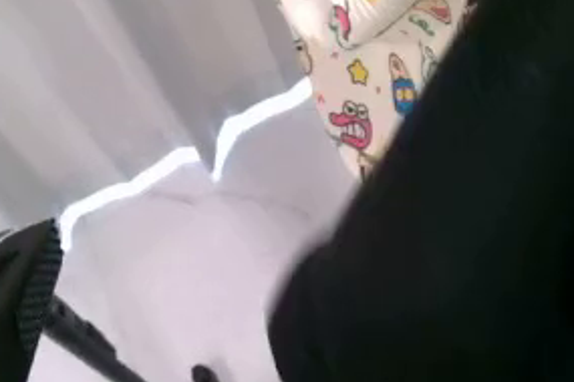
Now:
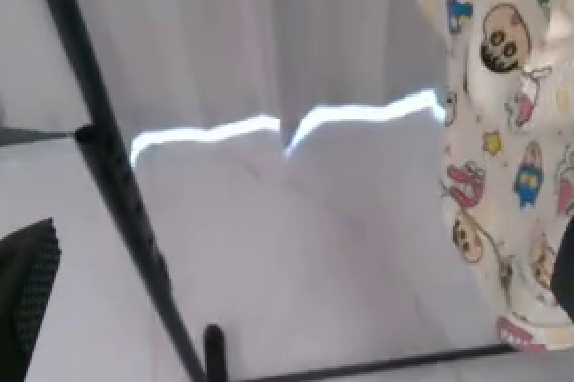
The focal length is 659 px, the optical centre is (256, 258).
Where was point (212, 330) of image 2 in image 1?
[199, 371]
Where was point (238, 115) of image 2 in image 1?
[154, 156]
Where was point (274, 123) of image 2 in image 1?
[192, 151]
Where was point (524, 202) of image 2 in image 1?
[394, 122]
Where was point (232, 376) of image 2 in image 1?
out of view
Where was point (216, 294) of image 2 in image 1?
[191, 335]
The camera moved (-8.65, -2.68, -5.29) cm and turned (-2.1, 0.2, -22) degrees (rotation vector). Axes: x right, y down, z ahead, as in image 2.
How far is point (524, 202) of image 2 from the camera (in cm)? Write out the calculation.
In image 1: (394, 122)
Lens distortion: small
Corrected for the turn = (394, 122) rotated by (2.1, -0.2, 22) degrees = (438, 159)
Parallax in x = 438 − 524 = -86 px
Pixels from centre = 438 − 256 = 182 px
Depth = (focal length × move right − pixels from centre × move ahead) ÷ parallax = (659 × (-8.65) − 182 × (-5.29)) ÷ (-86) = (-5700.35 − (-962.78)) ÷ (-86) = -4737.57 ÷ (-86) = 55.1 cm
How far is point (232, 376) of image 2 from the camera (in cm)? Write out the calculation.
In image 1: out of view, so can't triangulate
Depth ≈ 122.9 cm
